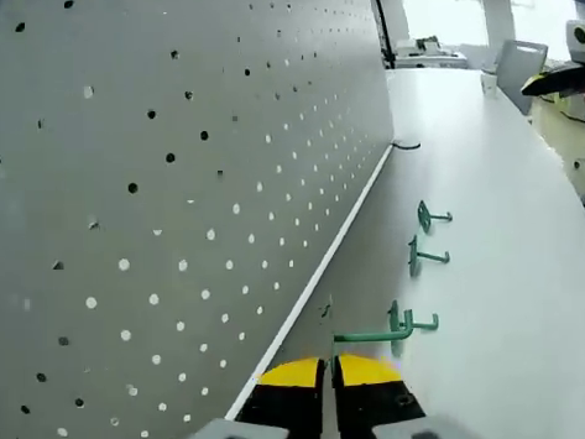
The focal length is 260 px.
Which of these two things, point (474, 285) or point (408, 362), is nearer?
point (408, 362)

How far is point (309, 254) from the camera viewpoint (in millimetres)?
255

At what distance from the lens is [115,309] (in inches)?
4.00

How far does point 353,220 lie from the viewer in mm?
331

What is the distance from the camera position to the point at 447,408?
126 mm

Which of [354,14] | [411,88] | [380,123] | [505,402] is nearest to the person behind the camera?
[505,402]

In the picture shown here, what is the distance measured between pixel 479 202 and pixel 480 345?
0.209 metres

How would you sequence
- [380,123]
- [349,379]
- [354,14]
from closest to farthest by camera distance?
[349,379] < [354,14] < [380,123]

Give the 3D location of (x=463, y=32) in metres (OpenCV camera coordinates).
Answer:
(3.070, -3.703, 3.236)

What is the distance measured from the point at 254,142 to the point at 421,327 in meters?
0.196

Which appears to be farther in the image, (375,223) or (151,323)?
(375,223)

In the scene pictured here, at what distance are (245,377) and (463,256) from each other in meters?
0.241

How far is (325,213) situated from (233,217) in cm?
13.0

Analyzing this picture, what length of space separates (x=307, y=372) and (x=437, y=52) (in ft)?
13.712

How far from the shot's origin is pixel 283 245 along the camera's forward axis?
8.53 inches

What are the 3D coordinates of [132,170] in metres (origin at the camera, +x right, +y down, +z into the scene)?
(-0.077, -0.024, 0.107)

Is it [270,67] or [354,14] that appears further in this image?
[354,14]

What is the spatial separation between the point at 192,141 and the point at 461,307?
244mm

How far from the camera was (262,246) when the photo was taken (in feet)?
0.637

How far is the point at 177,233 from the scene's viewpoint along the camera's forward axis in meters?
0.133

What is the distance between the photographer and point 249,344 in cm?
18.7

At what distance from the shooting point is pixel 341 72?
272 mm

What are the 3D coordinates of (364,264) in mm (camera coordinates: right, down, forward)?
(76, 47, 267)
